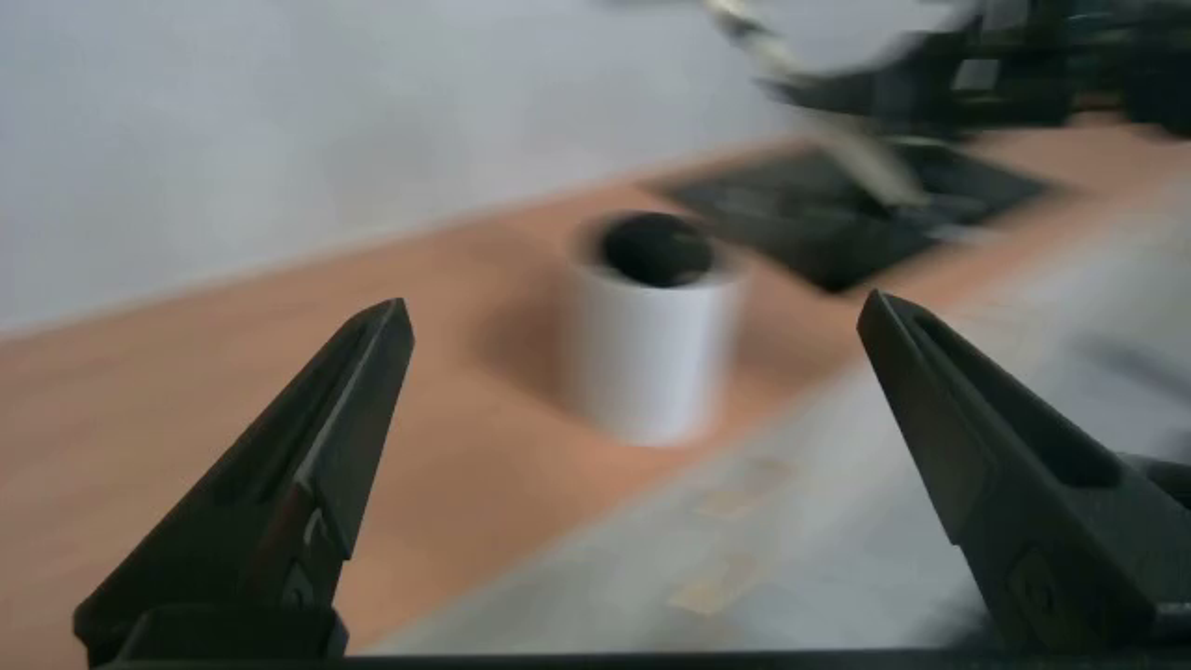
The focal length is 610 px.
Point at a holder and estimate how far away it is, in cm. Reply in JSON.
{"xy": [650, 354], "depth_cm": 53.5}
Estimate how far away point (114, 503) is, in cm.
52.5
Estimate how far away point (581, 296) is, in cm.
52.9
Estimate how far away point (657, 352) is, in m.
0.535
